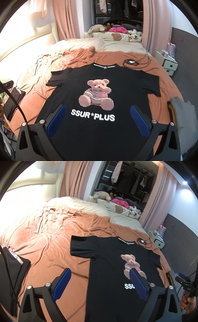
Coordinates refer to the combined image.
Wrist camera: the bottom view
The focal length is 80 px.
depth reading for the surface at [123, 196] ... 171.3 centimeters
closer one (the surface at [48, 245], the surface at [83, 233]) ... The surface at [48, 245]
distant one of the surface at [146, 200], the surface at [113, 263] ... The surface at [146, 200]
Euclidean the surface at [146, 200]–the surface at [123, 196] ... 77.8 centimeters
